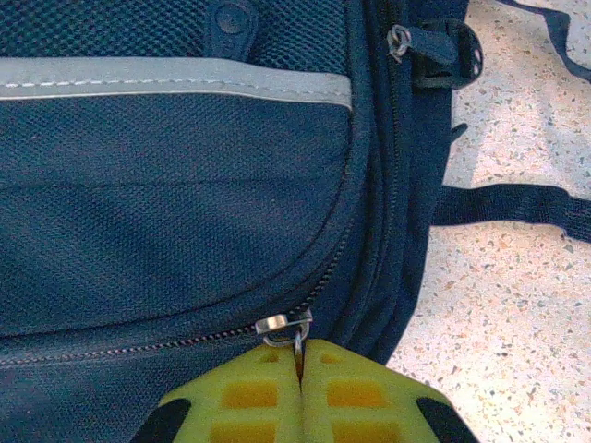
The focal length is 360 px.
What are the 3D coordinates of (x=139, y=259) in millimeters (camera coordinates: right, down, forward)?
(-35, 8, 81)

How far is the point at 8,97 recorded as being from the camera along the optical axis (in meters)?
0.07

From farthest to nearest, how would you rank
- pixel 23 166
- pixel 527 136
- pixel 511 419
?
pixel 527 136
pixel 511 419
pixel 23 166

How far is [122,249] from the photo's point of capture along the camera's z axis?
80 millimetres

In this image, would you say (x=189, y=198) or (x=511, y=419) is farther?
(x=511, y=419)

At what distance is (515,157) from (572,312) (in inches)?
3.51

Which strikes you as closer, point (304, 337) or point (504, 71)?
point (304, 337)

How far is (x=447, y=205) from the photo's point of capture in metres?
0.19

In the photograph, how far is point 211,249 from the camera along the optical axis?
85mm

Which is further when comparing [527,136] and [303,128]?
[527,136]

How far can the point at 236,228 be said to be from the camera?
3.36 inches

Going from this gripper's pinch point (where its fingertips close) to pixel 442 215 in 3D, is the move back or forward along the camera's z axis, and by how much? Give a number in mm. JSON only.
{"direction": "forward", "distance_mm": 97}

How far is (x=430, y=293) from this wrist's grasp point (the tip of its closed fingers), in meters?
0.12

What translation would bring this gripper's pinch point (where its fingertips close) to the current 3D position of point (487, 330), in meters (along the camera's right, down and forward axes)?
(0.098, 0.021, 0.094)

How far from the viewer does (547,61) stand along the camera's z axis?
0.22m

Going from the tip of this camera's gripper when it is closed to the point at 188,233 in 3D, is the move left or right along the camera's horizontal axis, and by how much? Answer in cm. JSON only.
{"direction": "left", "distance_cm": 2.6}

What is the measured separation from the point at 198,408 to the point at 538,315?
0.638 feet

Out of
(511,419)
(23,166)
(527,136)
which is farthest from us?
(527,136)

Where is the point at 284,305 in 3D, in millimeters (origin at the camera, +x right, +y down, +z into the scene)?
(-3, 20, 89)

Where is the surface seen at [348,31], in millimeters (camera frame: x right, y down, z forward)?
(14, -52, 96)

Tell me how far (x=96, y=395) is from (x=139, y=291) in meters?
0.03

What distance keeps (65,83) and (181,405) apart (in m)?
0.07

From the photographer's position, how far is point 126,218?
80 millimetres

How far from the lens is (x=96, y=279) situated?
7.9 cm

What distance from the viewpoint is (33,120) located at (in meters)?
0.07

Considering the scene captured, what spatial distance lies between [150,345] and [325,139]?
0.213ft
